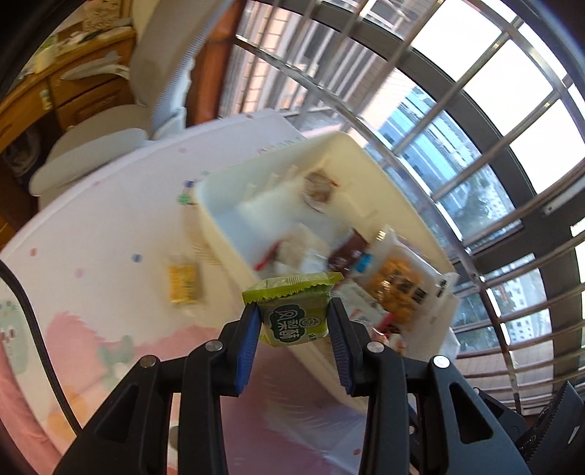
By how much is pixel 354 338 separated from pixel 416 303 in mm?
200

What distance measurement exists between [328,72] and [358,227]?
35.4 centimetres

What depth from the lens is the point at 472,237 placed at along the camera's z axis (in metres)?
0.34

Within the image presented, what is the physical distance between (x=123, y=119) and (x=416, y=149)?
0.84 metres

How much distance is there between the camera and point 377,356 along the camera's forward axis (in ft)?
0.22

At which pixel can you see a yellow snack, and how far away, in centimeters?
[184,283], 22.0 centimeters

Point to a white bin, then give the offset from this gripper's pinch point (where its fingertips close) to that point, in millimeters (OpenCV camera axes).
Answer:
(350, 146), offset (92, -189, 181)

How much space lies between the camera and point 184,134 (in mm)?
315

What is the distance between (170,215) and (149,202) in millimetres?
40

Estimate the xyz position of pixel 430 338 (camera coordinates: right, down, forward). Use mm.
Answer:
(189, 122, 244)

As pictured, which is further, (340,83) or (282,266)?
(340,83)

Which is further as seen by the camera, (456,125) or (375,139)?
(375,139)

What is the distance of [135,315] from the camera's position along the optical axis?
202mm

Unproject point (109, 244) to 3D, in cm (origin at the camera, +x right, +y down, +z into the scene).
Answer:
(-23.0, -0.4, 21.6)

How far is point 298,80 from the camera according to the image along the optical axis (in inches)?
16.76

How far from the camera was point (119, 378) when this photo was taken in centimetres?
16.5

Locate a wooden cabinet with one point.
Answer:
(73, 91)

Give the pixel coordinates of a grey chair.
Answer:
(98, 149)

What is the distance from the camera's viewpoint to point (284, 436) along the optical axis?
20.1cm

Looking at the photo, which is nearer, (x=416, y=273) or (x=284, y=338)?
(x=284, y=338)

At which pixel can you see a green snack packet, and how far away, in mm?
(292,309), 113 mm

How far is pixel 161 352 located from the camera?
19.8 centimetres
